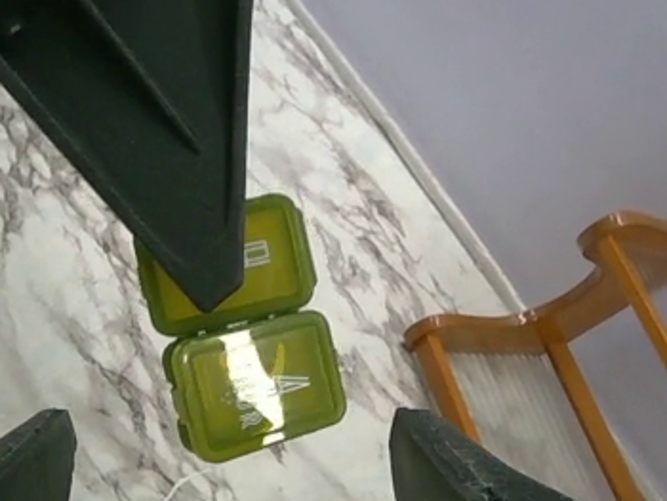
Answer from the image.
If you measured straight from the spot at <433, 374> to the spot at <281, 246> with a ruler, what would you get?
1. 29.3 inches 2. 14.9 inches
2
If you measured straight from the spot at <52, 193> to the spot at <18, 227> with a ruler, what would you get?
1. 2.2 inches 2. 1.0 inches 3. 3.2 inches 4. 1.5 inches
4
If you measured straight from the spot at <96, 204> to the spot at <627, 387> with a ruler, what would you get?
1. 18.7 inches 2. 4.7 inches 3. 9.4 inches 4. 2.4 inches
1
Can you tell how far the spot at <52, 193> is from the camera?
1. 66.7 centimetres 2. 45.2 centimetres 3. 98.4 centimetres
2
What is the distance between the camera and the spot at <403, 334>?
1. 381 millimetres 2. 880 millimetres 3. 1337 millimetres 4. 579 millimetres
4
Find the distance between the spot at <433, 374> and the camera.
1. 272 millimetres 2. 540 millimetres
2
